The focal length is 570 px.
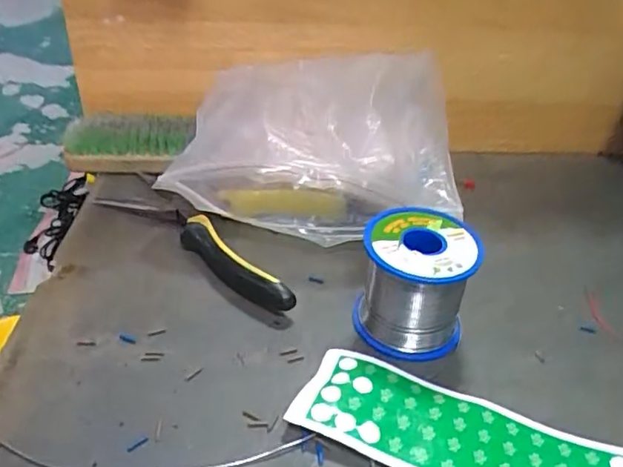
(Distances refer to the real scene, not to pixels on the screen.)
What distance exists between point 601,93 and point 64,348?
0.502 metres

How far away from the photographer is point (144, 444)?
281mm

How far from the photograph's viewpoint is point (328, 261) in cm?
40.0

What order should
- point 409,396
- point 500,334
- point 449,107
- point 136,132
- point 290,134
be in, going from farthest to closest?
point 449,107 → point 136,132 → point 290,134 → point 500,334 → point 409,396

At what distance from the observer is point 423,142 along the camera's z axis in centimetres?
41.9

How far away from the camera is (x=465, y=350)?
0.341m

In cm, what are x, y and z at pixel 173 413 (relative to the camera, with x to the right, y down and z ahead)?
(-7.1, 9.3, 29.5)

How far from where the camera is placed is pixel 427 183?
0.415 metres

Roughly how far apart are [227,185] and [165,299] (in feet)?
0.345

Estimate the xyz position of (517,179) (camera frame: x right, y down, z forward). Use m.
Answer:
(0.189, -0.049, 0.525)

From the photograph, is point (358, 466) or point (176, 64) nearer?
point (358, 466)

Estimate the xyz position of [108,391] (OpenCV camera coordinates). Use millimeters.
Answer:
(-108, 85, 306)

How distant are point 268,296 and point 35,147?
226.4 centimetres

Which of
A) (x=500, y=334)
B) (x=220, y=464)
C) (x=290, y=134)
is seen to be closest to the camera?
(x=220, y=464)

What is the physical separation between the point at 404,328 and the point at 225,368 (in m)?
0.104

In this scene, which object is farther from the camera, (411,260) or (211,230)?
(211,230)

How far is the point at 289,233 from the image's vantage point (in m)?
0.413

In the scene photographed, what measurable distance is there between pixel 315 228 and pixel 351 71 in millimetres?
137

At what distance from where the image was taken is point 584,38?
49.4 cm

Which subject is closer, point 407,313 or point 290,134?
point 407,313

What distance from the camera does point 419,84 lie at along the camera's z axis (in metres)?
0.438

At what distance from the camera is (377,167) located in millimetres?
399

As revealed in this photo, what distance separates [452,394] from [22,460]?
0.219m
